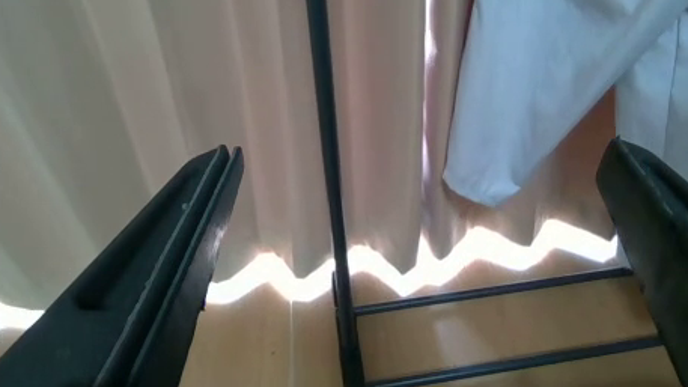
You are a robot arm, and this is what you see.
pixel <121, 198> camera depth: 89 cm
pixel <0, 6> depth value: 66 cm
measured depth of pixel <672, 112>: 60 cm
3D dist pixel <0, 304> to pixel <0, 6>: 63 cm
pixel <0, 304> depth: 102 cm
